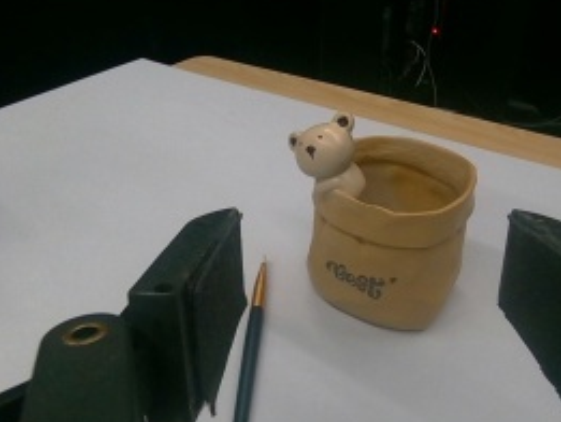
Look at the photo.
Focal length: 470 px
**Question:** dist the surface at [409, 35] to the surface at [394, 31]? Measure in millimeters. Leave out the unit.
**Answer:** 119

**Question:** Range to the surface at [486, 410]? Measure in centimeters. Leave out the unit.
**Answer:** 19.9

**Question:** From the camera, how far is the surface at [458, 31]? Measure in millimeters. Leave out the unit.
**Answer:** 1811

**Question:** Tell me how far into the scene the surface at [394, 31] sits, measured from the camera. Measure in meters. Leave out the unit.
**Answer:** 1.804

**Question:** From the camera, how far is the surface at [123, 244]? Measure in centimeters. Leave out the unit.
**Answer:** 32.5

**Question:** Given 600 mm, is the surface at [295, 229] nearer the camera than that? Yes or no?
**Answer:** Yes

